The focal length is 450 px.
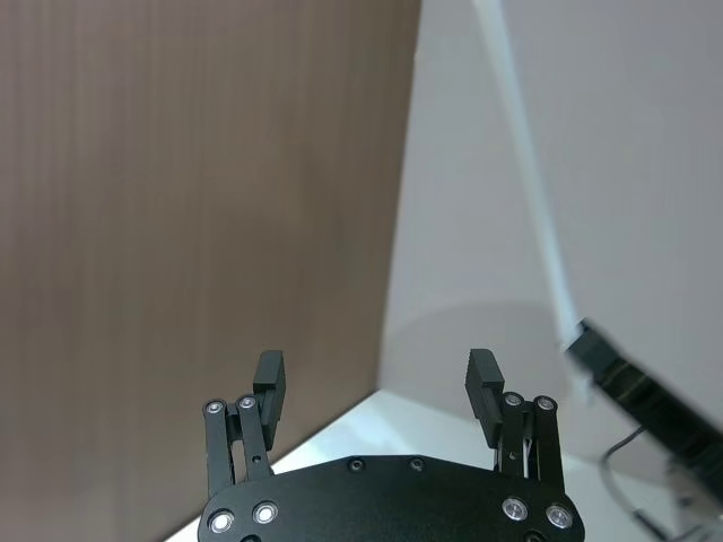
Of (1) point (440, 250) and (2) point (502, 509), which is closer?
(2) point (502, 509)

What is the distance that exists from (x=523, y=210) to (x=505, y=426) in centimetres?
59.6

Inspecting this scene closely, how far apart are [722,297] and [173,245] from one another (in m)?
0.674

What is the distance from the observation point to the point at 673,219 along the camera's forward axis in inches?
23.20

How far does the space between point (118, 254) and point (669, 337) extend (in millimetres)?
695

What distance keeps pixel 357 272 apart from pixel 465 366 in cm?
25.8

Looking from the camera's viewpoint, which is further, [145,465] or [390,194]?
[390,194]

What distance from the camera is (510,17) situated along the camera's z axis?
0.647 meters

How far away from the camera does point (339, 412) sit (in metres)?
0.771

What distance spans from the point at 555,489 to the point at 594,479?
2.135 feet

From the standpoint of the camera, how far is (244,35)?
1.444 ft

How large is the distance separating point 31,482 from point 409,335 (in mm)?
599

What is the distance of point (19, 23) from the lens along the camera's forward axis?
285 millimetres

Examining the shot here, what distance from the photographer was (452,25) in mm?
692

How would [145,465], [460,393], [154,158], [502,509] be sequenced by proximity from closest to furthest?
[502,509]
[154,158]
[145,465]
[460,393]

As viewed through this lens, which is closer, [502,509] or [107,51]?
[502,509]

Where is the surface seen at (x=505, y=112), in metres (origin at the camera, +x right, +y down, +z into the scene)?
(0.223, -0.247, 0.680)

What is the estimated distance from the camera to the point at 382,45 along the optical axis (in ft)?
2.108

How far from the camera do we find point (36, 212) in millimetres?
315

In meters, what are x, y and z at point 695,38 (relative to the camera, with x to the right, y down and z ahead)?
(0.412, -0.289, 0.543)

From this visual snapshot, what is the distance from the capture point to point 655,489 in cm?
64.8

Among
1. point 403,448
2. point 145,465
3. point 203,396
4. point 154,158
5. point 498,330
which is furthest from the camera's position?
point 498,330

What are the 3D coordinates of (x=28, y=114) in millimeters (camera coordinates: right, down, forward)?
(-225, -108, 299)
